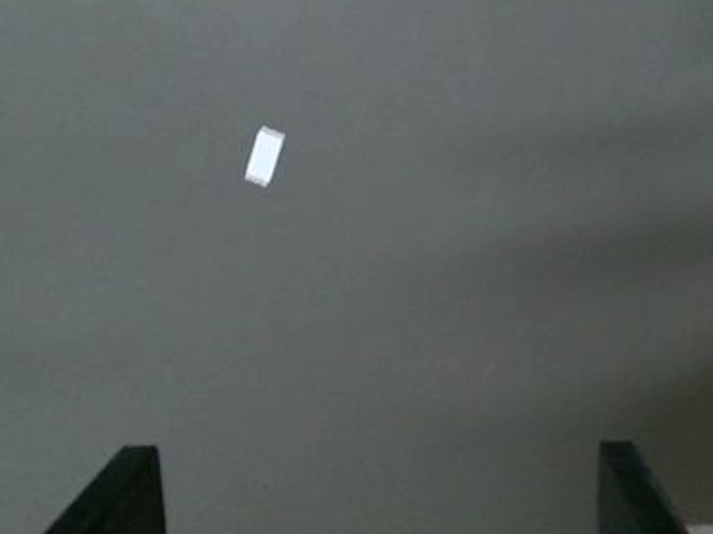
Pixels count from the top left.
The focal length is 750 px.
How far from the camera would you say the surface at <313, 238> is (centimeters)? 55.1 centimeters
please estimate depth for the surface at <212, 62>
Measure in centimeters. 51.3 centimeters
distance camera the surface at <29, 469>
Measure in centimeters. 65.8 centimeters
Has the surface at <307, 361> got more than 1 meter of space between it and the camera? no
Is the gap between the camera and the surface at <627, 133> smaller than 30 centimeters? no
